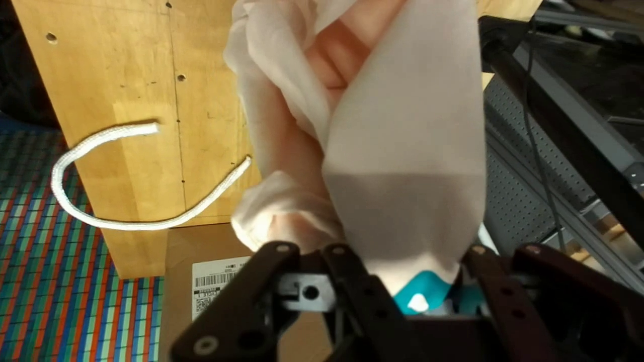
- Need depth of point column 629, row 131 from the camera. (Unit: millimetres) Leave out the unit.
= 1000
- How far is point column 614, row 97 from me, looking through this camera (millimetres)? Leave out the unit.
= 1196
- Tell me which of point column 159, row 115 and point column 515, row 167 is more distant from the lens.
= point column 515, row 167
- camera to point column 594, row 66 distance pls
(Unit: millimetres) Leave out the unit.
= 1535
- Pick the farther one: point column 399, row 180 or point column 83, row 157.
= point column 83, row 157
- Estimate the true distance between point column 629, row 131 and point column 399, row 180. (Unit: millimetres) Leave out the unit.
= 1187
